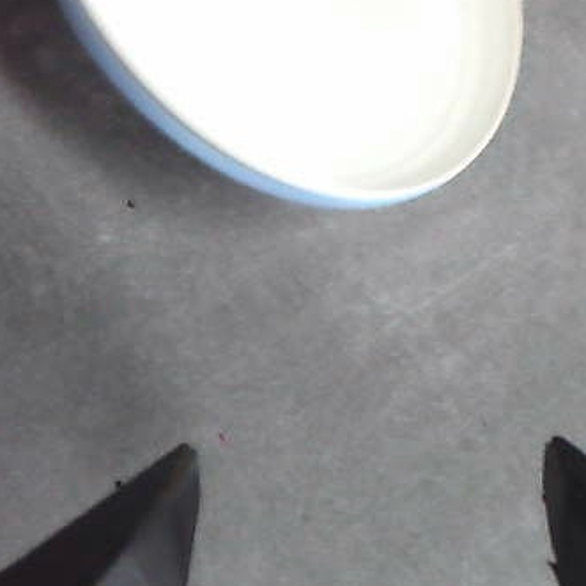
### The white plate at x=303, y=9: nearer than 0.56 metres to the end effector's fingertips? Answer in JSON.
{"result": true}

